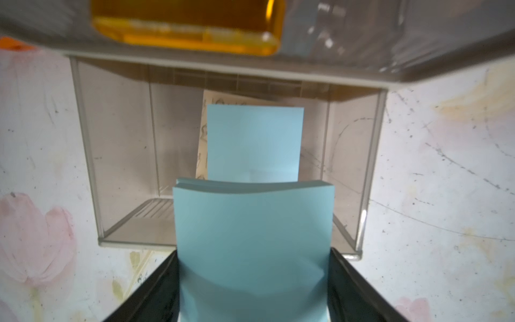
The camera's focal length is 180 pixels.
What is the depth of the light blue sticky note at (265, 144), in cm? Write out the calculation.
Actual span ≈ 7.4 cm
Endpoints: (207, 142), (300, 146)
Span in pixels = sqrt((300 - 207)^2 + (146 - 142)^2) = 93 px
Depth = focal length * actual span / span in pixels = 180 * 7.4 / 93 = 14.3 cm
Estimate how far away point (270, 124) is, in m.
0.140
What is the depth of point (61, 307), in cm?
21.8
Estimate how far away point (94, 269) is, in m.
0.209
